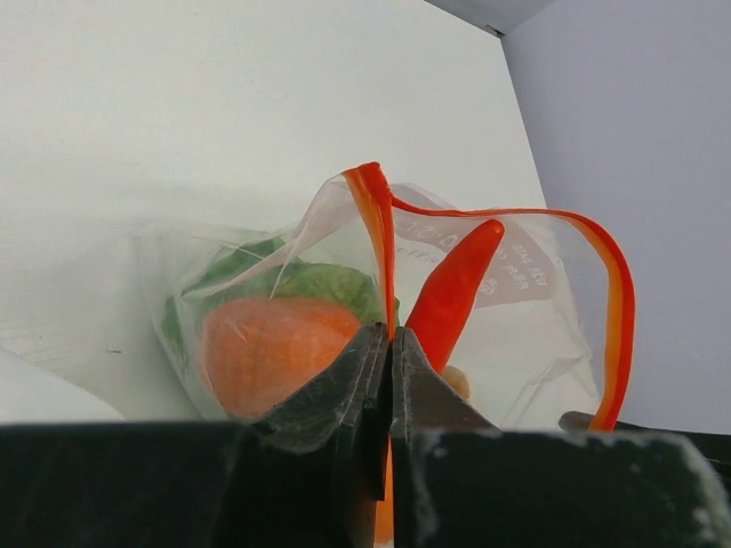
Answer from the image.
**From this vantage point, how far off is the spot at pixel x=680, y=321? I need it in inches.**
25 inches

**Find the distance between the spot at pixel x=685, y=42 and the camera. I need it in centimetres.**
62 centimetres

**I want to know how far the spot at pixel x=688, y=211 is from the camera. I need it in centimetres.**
63 centimetres

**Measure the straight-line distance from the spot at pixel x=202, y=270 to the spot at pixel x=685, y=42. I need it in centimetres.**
67 centimetres

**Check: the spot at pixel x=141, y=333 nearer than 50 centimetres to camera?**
yes

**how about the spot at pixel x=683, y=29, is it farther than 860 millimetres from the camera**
no

